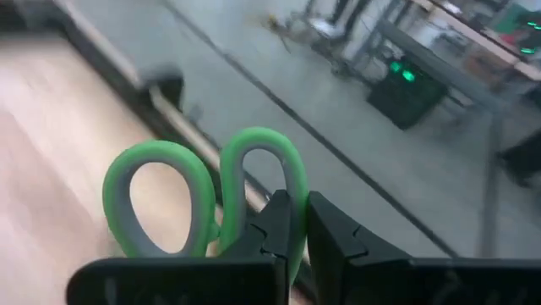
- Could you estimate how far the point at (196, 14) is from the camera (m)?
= 2.373
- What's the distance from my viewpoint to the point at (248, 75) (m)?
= 2.051
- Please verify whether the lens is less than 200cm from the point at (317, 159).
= Yes.
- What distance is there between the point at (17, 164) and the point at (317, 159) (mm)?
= 1586
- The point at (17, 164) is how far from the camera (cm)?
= 23.7
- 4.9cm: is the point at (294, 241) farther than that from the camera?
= Yes.
